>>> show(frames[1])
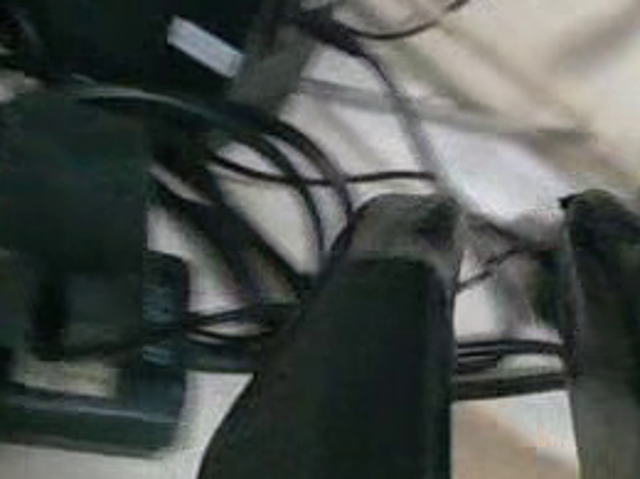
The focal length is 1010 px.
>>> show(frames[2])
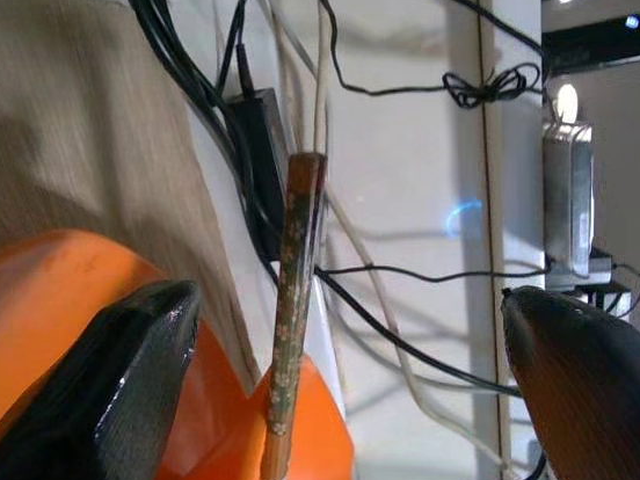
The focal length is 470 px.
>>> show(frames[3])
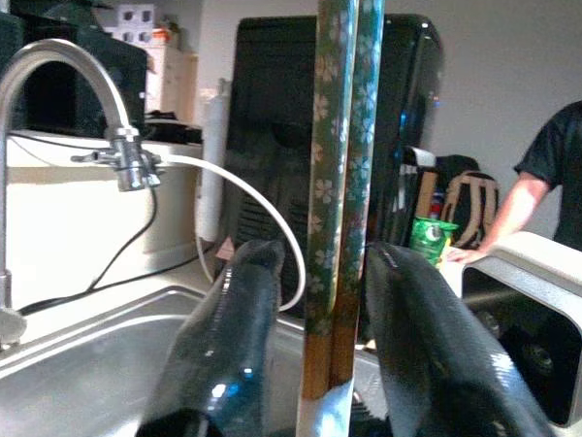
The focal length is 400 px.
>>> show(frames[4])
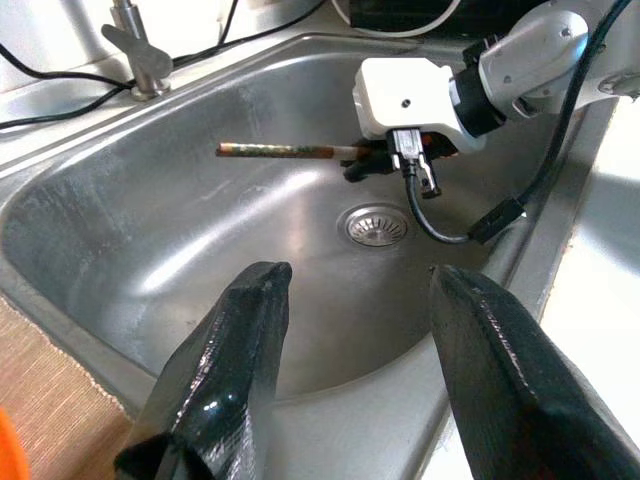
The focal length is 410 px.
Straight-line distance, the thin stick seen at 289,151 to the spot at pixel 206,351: 249 mm.
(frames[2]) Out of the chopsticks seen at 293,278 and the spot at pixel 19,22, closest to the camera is the chopsticks seen at 293,278.
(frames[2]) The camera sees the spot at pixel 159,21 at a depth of 238 mm.
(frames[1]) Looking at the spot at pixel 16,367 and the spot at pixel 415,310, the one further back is the spot at pixel 16,367.
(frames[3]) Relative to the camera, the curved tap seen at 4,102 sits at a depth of 392 mm.
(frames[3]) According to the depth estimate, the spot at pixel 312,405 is 101 mm from the camera.
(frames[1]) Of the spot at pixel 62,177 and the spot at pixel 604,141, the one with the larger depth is the spot at pixel 604,141.
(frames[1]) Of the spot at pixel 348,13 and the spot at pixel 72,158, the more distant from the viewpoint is the spot at pixel 348,13.
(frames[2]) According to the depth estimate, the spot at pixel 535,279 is 422 mm from the camera.
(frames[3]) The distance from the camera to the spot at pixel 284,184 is 616 mm.
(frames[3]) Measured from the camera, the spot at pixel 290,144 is 602 mm away.
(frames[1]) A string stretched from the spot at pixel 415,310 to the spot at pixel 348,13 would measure 430 mm.
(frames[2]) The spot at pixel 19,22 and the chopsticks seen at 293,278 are 124 mm apart.
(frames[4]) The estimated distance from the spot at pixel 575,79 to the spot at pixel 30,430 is 316 mm.
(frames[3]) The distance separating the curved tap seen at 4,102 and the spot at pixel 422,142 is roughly 548 mm.
